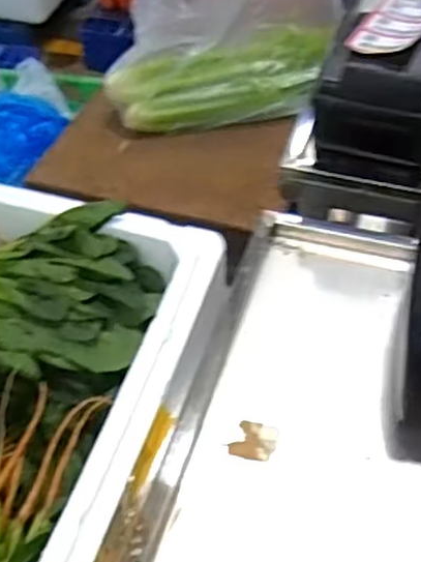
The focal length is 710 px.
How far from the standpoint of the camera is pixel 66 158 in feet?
4.072

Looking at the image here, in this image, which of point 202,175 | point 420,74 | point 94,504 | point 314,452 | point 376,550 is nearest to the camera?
point 94,504

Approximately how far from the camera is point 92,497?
510mm

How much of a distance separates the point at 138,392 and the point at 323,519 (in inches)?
7.55

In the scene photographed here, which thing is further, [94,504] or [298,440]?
[298,440]

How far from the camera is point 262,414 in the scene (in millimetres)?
710

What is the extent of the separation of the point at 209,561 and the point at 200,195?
0.704 metres

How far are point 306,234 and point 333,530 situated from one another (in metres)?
0.359

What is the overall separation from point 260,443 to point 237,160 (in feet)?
2.237

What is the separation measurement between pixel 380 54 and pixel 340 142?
0.116 meters

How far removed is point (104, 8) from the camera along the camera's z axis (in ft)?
8.003

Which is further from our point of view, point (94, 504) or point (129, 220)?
point (129, 220)

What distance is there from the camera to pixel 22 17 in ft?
8.076

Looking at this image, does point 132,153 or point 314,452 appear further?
point 132,153

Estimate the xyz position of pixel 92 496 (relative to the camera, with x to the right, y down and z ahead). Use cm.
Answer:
(-8.5, 15.5, 51.0)

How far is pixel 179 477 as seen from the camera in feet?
2.021

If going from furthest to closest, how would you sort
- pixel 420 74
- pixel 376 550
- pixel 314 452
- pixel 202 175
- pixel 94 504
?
pixel 202 175 → pixel 420 74 → pixel 314 452 → pixel 376 550 → pixel 94 504

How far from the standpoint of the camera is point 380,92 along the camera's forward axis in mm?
790

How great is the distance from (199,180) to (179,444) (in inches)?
25.46

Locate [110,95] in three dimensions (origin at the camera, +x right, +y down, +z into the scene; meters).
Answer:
(-0.179, -0.329, 1.255)

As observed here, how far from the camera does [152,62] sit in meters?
1.228

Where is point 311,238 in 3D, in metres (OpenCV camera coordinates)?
(0.118, -0.050, 0.827)

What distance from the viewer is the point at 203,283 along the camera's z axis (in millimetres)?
642
